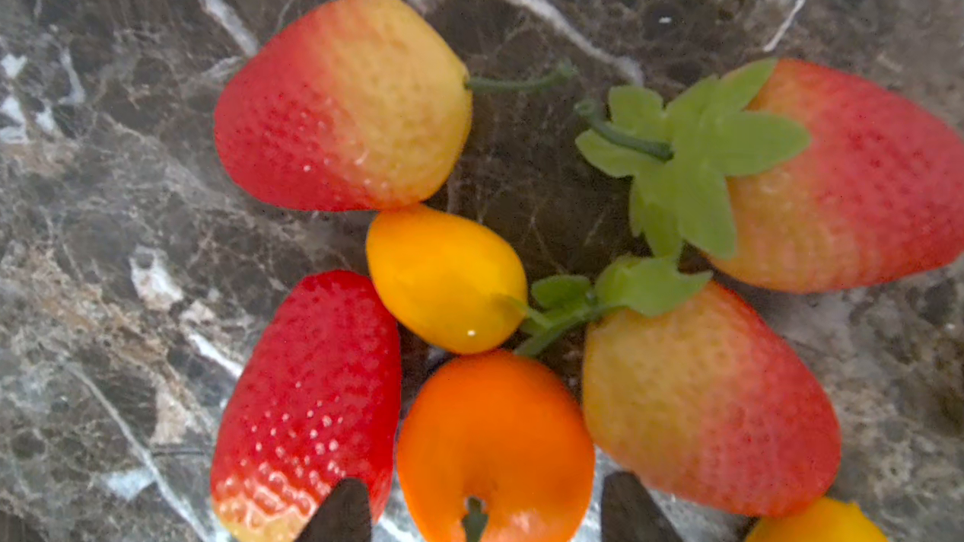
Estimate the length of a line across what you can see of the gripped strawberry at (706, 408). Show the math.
Physical size ≈ 5.5 cm
Edges: (611, 313), (804, 506)
Size in pixels = √((804 − 611)² + (506 − 313)²) = 273 px
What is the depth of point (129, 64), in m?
0.131
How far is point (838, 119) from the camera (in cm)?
8.6
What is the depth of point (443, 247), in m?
0.108
